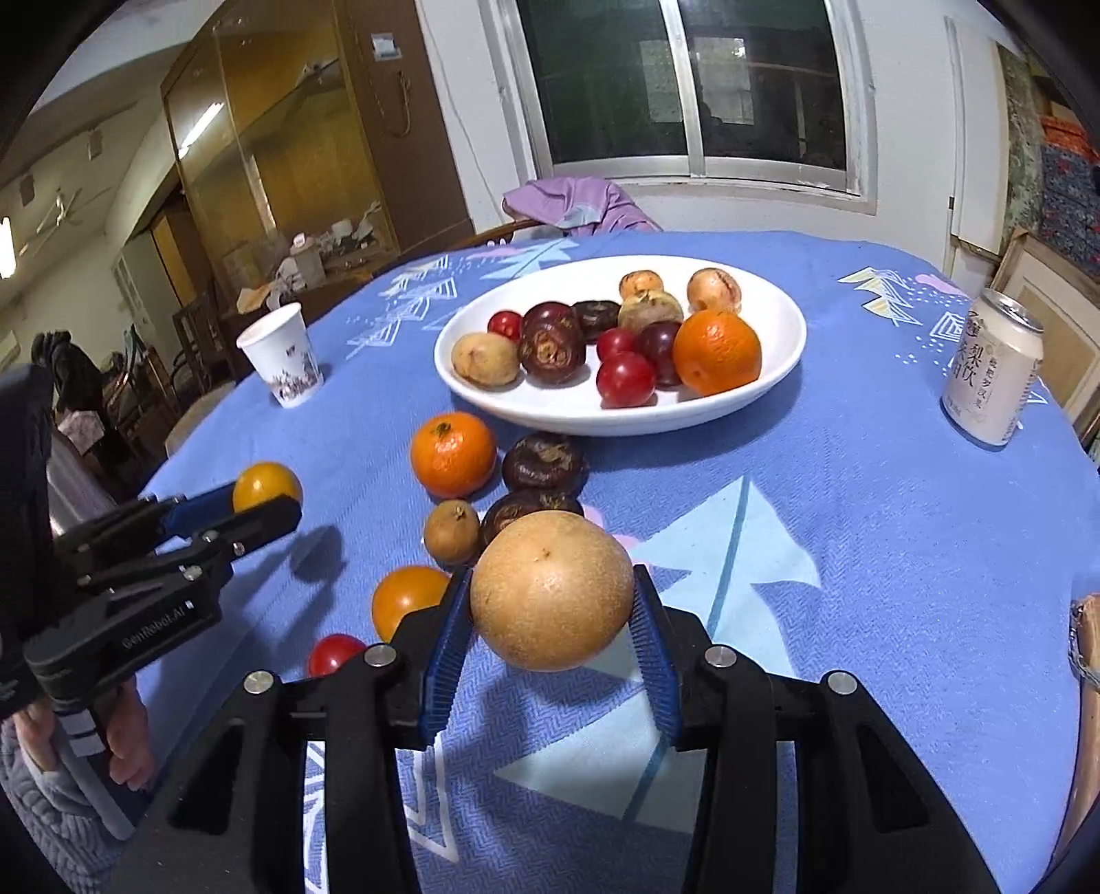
* **breadth of the large tan pear:** 42 millimeters
* **farther target (the white oval dish, the mandarin):** the white oval dish
* **camera range to the large tan pear:** 100 millimeters
